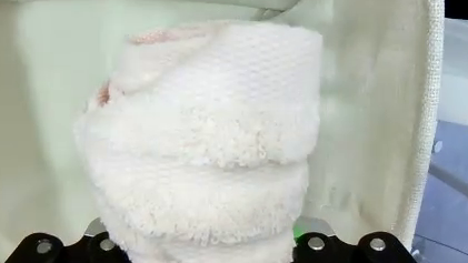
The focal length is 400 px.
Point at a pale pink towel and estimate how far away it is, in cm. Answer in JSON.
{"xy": [201, 144], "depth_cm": 9.0}
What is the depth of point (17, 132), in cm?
20.3
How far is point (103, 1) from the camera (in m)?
0.201
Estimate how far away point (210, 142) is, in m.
0.090
